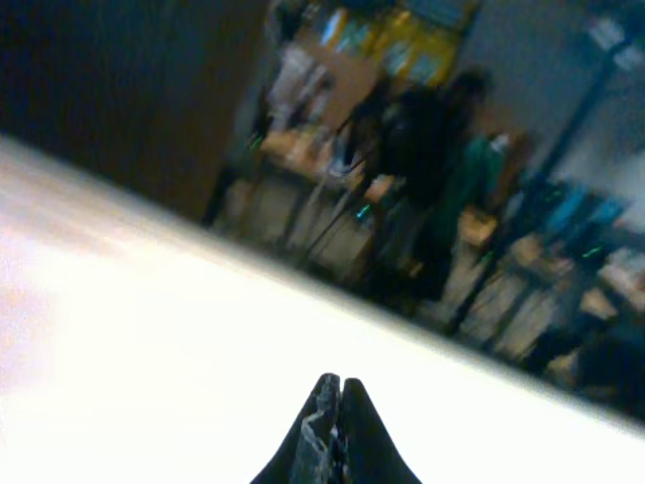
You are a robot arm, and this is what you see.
Input: Please tell me the depth of the spot at (19,360) as seen from the camera. No need to be exact. Answer in a sentence.
Output: I'd estimate 391 mm.
Input: Can you tell how far the spot at (644,24) is from the camera? No need to be exact. Tell me briefly.
Output: Depth: 1770 mm.
Input: How long would a straight line from the spot at (53,182) to the spot at (229,296) be? No need to be exact. Tell me briefly.
Output: Roughly 176 mm in a straight line.
Input: What's nearer the camera in this picture, the spot at (229,296) or the spot at (577,70)? Answer in a sentence.
Output: Pretty sure it's the spot at (229,296).
Input: Depth reading at the spot at (503,444)? No need to be exact. Answer in a sentence.
Output: It's roughly 324 mm from the lens.
Input: What's the camera's distance to the spot at (53,182)? No need to be exact. Tell me briefly.
Output: Approximately 373 mm.
Input: Compute the depth of the spot at (333,312) in camera coordinates. No need to be exact. Tell me briefly.
Output: Around 349 mm.
